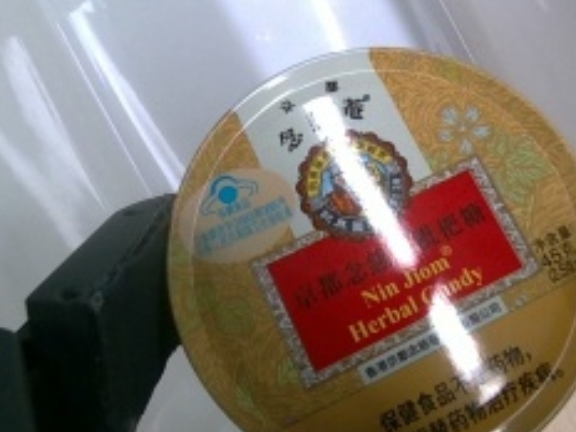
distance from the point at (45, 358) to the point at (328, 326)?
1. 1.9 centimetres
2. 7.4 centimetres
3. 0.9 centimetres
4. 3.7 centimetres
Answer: 4
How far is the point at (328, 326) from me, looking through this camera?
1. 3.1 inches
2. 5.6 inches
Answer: 1
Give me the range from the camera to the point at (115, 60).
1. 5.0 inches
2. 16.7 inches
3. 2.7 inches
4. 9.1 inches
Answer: 4
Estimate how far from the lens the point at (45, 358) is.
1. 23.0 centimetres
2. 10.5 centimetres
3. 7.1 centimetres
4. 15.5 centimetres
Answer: 3
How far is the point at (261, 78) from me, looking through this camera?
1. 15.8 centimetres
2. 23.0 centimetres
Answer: 2
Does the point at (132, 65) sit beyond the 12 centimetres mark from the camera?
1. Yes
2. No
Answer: 1
